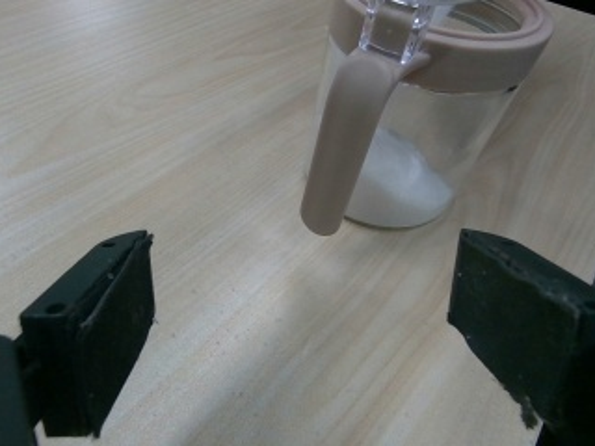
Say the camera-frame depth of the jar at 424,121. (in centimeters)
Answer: 15.4 centimeters
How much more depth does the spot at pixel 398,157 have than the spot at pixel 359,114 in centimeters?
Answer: 4.4 centimeters
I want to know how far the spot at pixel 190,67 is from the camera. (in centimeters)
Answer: 27.6 centimeters
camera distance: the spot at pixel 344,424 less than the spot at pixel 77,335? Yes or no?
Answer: No
